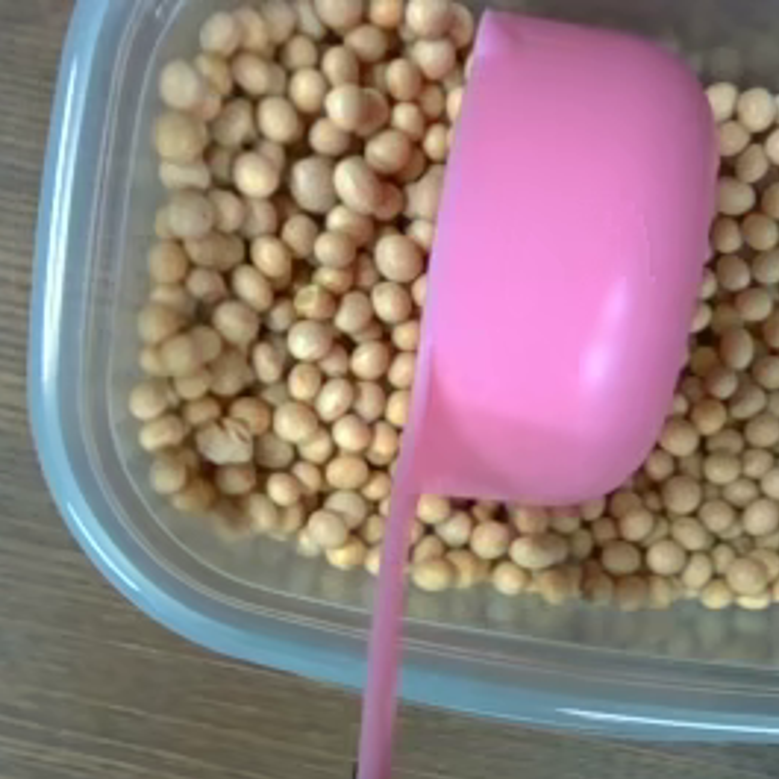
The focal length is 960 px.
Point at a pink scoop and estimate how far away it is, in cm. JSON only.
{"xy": [571, 251], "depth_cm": 12.5}
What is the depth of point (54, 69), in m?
0.190
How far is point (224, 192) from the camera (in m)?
0.151
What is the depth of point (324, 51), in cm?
15.3
